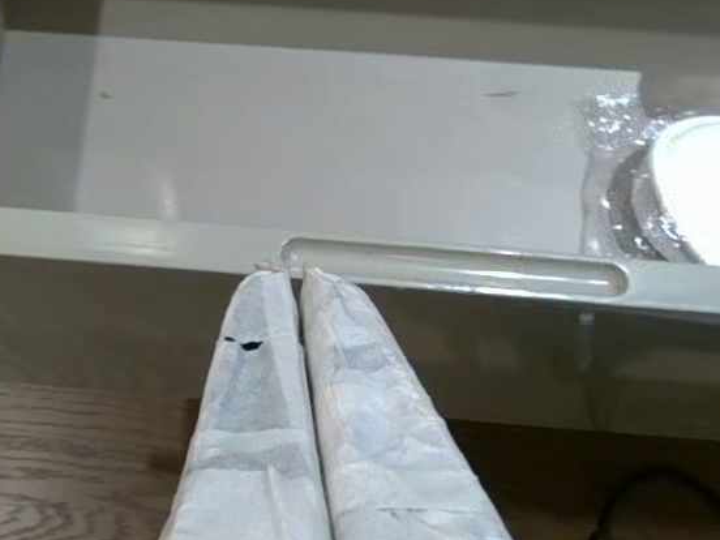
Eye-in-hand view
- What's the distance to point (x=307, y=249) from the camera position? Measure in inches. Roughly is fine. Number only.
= 12
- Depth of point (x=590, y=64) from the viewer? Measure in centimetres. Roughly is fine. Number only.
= 61
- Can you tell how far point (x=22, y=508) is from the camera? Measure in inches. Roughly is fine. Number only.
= 32
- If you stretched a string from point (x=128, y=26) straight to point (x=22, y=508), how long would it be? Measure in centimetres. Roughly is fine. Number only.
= 51
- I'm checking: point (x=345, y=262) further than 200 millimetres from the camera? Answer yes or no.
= Yes
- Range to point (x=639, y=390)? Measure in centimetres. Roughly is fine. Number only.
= 42
